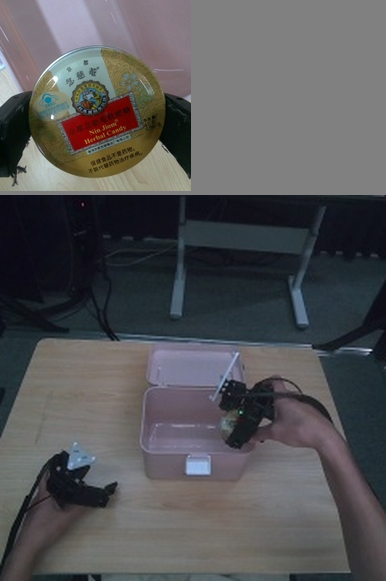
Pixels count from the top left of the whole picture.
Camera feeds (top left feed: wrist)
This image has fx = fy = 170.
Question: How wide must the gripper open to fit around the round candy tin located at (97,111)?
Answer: 65 mm

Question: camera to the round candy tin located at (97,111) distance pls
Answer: 80 mm

